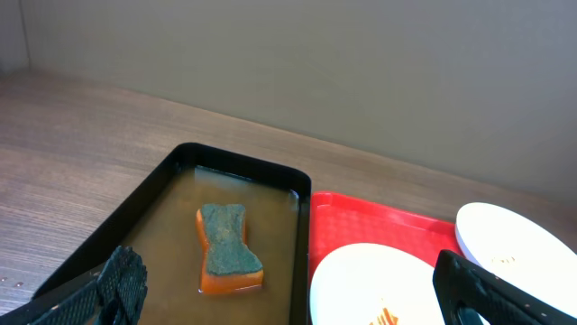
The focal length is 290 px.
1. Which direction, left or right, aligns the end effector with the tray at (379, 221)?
right
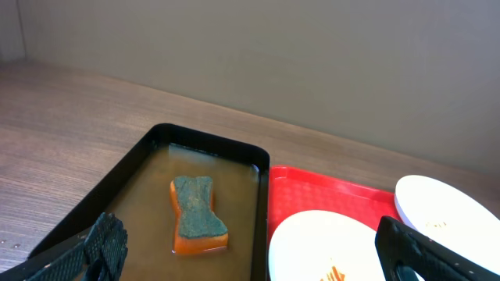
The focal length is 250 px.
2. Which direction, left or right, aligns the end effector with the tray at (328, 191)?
right
